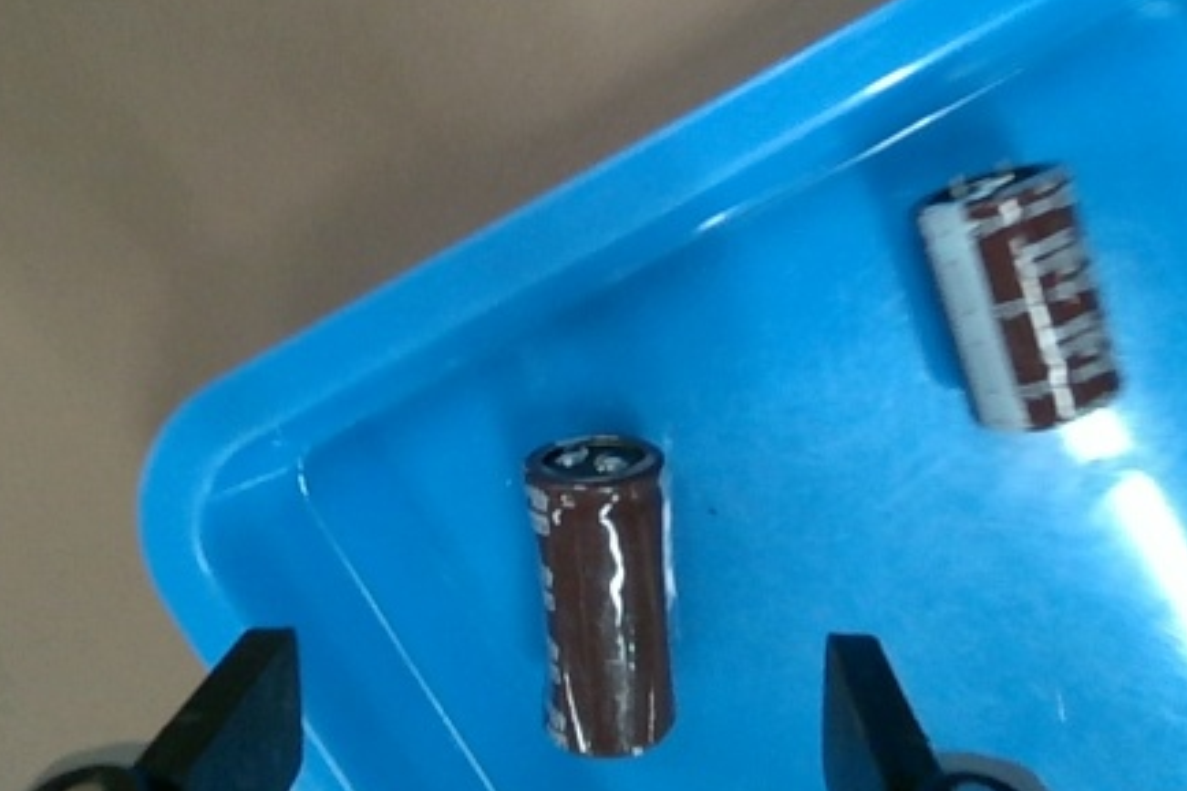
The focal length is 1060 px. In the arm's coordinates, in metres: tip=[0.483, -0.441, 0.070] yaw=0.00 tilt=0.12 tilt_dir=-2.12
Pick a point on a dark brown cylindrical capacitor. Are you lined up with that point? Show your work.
Dark brown cylindrical capacitor: at (597, 499)
Where the gripper would land: (590, 570)
Gap right in the image ≈ 0.002 m
Gap up in the image ≈ 0.015 m
Image right, in the arm's axes = (cos(yaw), sin(yaw)) = (cos(0.00), sin(0.00)) = (1.000, 0.000)
Image up, in the arm's axes = (-sin(yaw), cos(yaw)) = (0.000, 1.000)
Move = gap right · image right + gap up · image up = 0.002 · (1.000, 0.000) + 0.015 · (0.000, 1.000) = (0.002, 0.015) m
Goal = tip + move = (0.483, -0.441) + (0.002, 0.015) = (0.485, -0.426) m
Length of the move = √(0.002² + 0.015²) = 0.015 m
Lined up (within 0.02 m)? 0.015 < 0.02, so yes
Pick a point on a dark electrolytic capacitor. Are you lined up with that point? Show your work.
Dark electrolytic capacitor: at (1005, 239)
Where the gripper would land: (590, 570)
Gap right in the image ≈ 0.078 m
Gap up in the image ≈ 0.065 m
Image right, in the arm's axes = (cos(yaw), sin(yaw)) = (cos(0.00), sin(0.00)) = (1.000, 0.000)
Image up, in the arm's axes = (-sin(yaw), cos(yaw)) = (0.000, 1.000)
Move = gap right · image right + gap up · image up = 0.078 · (1.000, 0.000) + 0.065 · (0.000, 1.000) = (0.078, 0.065) m
Goal = tip + move = (0.483, -0.441) + (0.078, 0.065) = (0.561, -0.376) m
Length of the move = √(0.078² + 0.065²) = 0.102 m
Lined up (within 0.02 m)? 0.102 ≥ 0.02, so no
